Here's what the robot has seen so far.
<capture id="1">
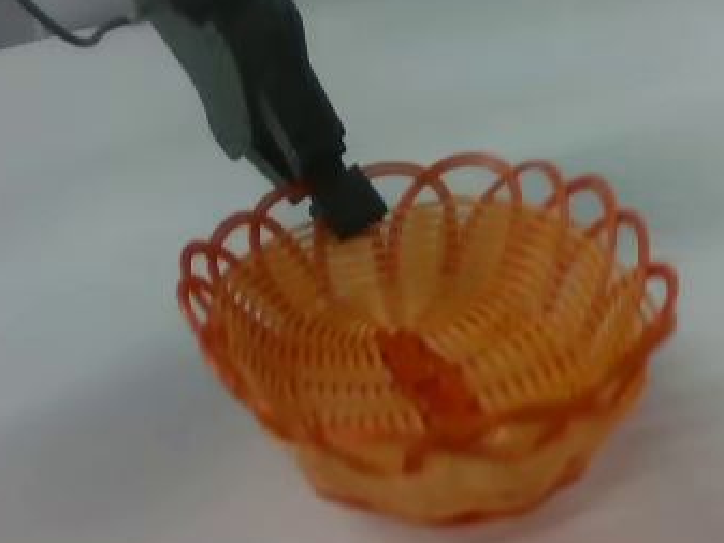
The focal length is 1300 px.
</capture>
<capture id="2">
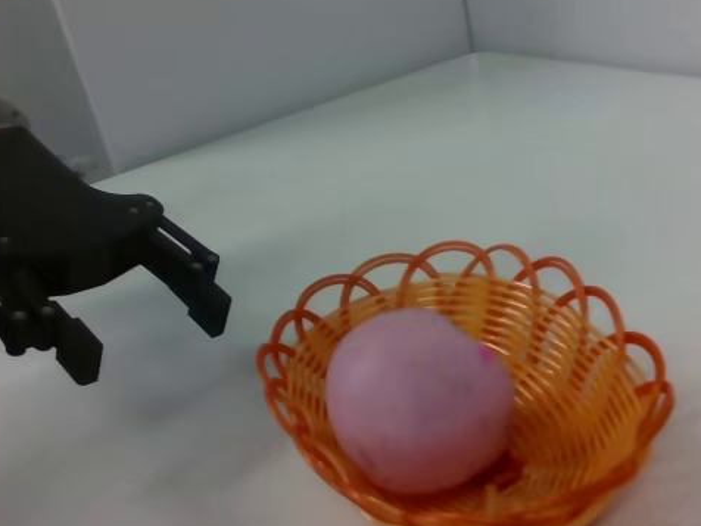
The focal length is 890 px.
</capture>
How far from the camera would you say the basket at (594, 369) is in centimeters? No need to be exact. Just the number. 32
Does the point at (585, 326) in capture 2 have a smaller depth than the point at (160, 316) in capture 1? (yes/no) Yes
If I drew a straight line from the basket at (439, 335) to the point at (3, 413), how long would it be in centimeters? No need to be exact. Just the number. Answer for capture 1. 15
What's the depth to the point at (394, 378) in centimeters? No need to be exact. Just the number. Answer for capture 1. 39
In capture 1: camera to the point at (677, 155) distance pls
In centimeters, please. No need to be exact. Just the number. 55
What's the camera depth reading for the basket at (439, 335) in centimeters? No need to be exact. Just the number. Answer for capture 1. 41
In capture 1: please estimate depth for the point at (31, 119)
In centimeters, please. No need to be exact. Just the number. 72
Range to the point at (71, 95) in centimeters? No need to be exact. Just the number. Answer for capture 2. 86
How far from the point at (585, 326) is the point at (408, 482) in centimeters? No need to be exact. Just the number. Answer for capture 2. 9
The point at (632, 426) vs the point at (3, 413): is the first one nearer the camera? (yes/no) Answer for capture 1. Yes
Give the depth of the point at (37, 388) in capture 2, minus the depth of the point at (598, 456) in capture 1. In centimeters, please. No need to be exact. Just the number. 9
